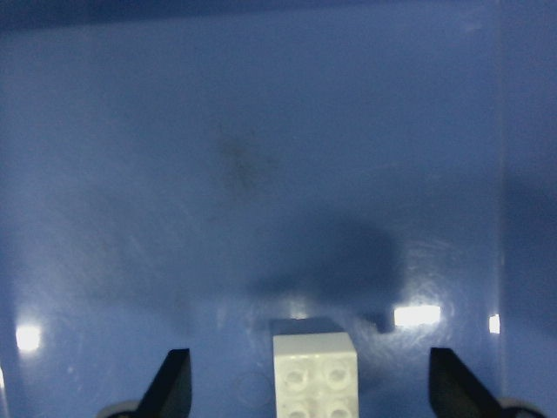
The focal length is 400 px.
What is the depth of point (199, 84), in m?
0.168
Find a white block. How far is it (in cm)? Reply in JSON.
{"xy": [316, 365], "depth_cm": 16.1}
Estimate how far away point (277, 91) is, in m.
0.168
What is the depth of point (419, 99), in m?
0.169
